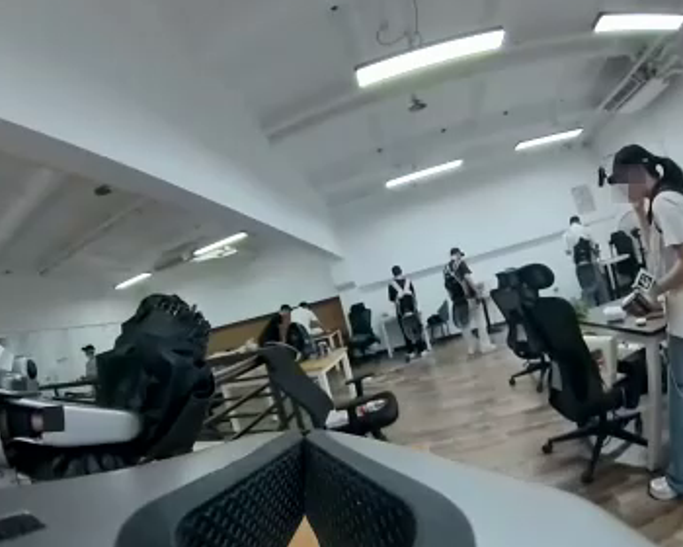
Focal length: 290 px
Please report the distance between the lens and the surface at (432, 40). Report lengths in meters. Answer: around 2.522 m
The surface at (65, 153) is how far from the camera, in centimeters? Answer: around 94.8 cm
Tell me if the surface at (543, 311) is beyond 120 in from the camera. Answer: nope
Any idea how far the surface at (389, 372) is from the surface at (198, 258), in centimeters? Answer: around 390.6 cm
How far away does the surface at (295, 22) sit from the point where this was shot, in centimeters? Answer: around 203.0 cm
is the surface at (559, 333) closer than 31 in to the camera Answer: nope
